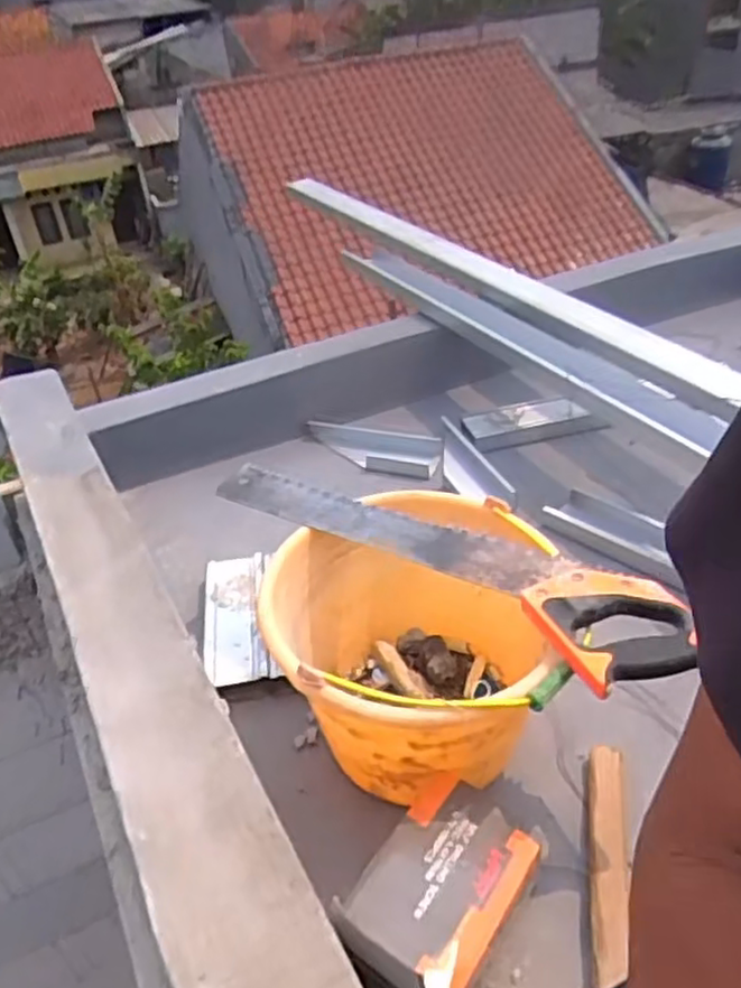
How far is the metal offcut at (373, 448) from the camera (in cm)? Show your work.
Endpoints: (308, 437), (442, 457)
Physical size ≈ 22.7 cm
Size in pixels = √((442 - 308)² + (457 - 437)²) = 135 px
Focal length ≈ 770 px
Distance = focal length × physical size / size in pixels = 770 × 22.7 / 135 = 129.5 cm
